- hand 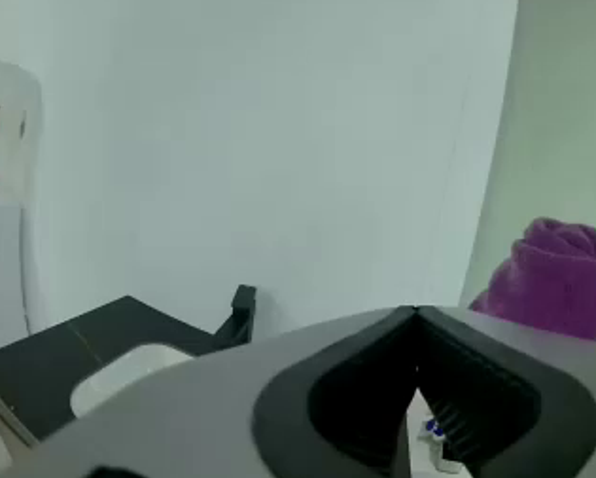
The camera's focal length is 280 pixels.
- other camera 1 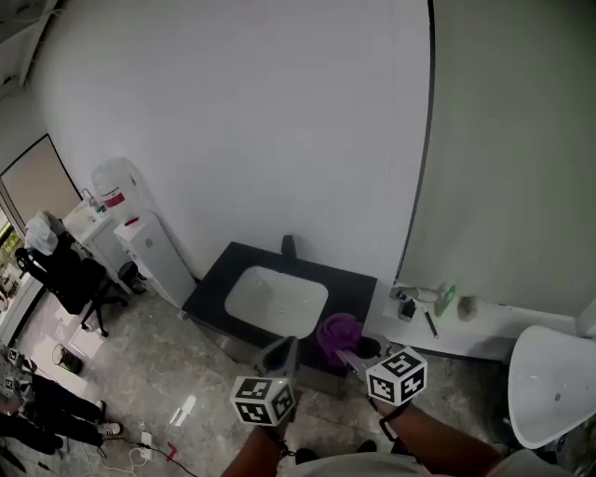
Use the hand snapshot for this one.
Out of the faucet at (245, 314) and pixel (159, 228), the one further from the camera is pixel (159, 228).
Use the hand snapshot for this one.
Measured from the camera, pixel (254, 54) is 26.0 inches away.
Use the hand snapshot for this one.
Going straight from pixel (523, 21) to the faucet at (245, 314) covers 48.0 inches.
